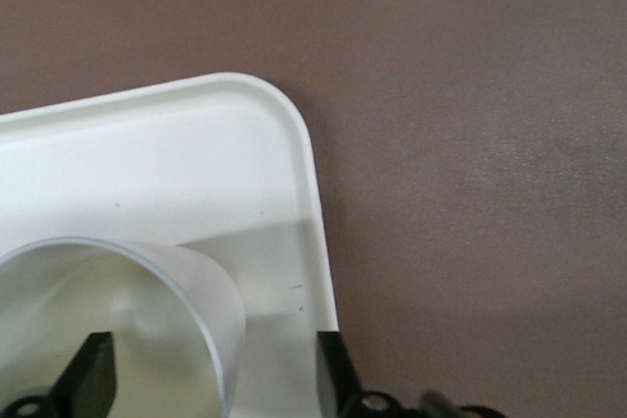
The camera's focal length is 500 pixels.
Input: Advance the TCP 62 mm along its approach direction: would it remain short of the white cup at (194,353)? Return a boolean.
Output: false
